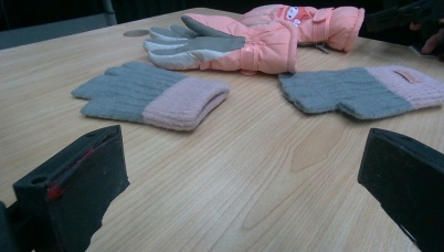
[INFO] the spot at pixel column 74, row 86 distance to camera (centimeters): 27
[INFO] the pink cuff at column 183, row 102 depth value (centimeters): 22
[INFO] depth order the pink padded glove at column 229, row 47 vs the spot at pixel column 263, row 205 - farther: pink padded glove at column 229, row 47
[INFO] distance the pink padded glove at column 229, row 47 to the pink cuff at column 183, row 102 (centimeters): 11
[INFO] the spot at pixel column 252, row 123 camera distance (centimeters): 22
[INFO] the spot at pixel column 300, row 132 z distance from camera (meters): 0.21
